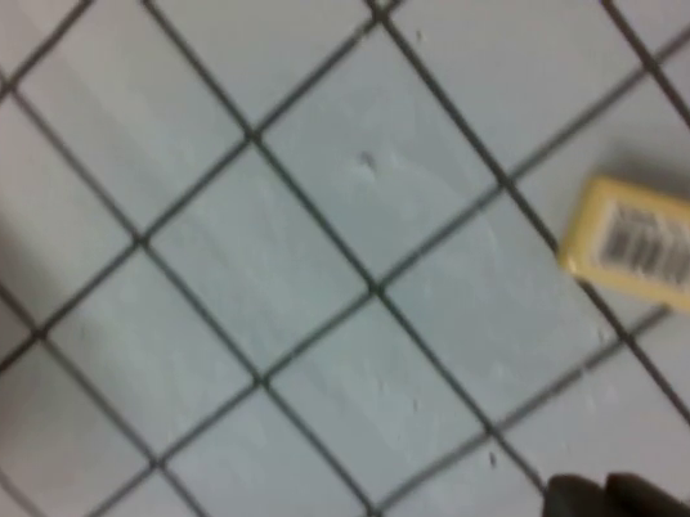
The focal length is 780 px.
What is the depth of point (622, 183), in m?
0.20
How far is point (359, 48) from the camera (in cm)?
19.7
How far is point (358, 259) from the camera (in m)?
0.21
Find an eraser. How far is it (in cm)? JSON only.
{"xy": [636, 246], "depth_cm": 20.0}
